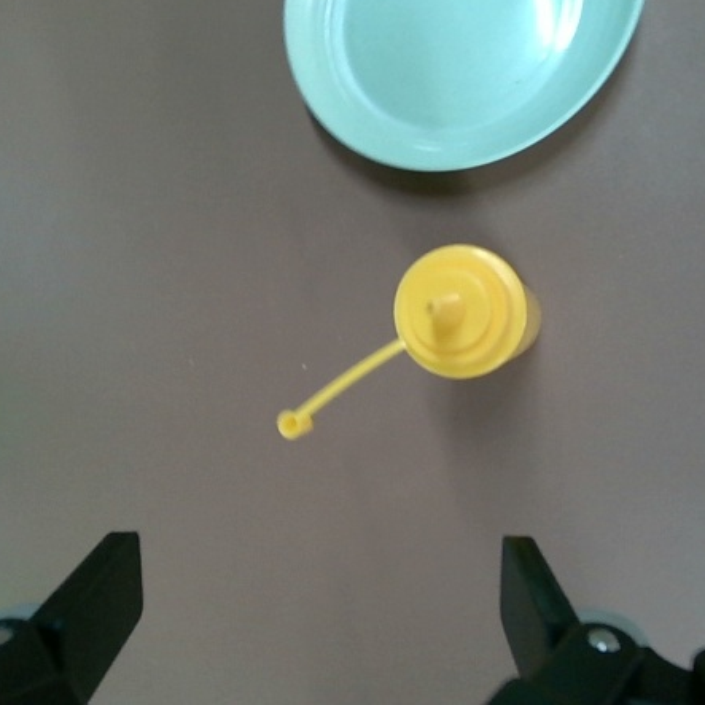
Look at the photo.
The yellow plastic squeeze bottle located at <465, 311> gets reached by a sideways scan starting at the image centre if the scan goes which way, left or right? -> right
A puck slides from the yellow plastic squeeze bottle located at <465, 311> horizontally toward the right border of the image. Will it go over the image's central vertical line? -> no
